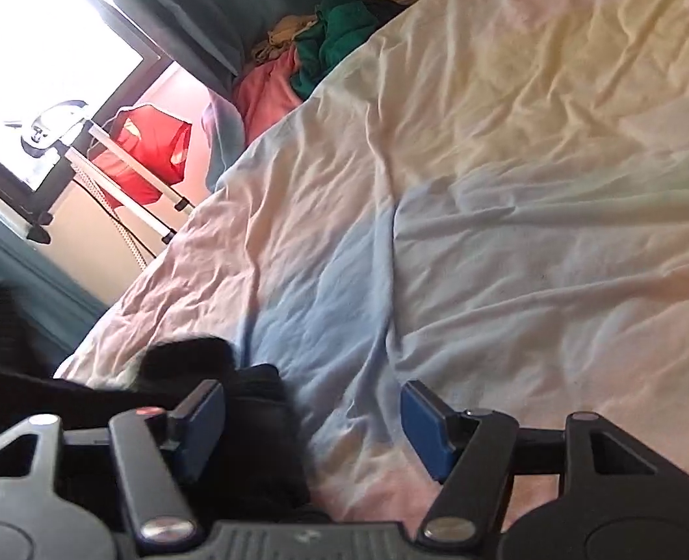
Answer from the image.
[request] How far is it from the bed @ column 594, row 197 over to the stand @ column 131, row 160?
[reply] 1.401 m.
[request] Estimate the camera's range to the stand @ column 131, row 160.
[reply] 1.386 m.
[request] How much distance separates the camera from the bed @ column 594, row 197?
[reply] 0.314 m.
